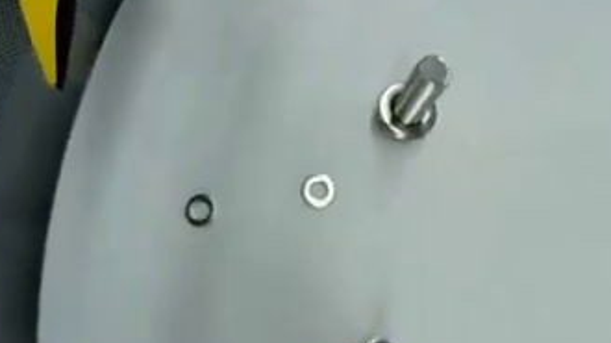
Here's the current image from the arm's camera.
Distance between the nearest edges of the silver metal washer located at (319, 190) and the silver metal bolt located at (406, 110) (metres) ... 0.043
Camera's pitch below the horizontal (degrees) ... 75
